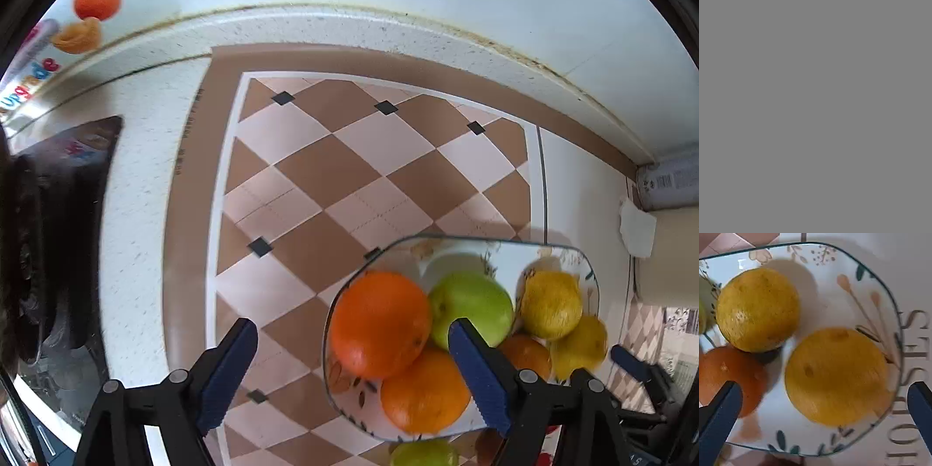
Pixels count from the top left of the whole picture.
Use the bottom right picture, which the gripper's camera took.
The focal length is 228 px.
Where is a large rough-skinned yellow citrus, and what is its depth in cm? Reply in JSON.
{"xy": [836, 376], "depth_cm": 11.2}
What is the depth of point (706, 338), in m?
0.190
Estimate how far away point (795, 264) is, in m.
0.166
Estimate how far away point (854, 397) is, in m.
0.113
